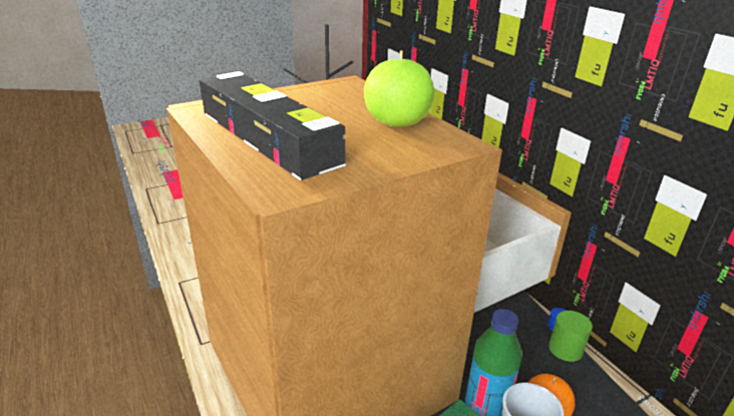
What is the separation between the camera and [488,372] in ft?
2.074

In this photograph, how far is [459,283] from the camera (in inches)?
23.40

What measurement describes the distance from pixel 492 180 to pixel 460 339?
0.223 m

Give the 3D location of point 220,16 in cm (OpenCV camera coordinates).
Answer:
(-43.8, -57.2, 155.2)

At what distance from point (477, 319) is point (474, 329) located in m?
0.025

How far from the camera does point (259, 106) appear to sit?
502mm

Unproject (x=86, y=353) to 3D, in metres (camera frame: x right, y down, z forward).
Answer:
(-0.870, 0.452, 1.601)

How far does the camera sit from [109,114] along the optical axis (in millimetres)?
1532

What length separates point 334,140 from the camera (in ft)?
1.528

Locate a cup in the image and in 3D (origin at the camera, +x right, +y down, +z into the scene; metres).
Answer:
(530, 414), at (0.210, 0.264, 0.662)

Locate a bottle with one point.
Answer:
(494, 367)

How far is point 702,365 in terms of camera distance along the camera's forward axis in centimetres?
98.4

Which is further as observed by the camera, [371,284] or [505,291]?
[505,291]

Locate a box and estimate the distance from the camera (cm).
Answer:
(275, 124), 46.5 cm

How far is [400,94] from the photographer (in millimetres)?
528

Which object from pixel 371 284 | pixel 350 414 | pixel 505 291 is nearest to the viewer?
pixel 371 284

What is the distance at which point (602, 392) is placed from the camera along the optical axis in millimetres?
741

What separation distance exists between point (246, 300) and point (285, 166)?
0.469ft

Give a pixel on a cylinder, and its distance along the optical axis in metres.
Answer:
[570,335], 0.766 metres

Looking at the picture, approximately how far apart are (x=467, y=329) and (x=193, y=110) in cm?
42.5
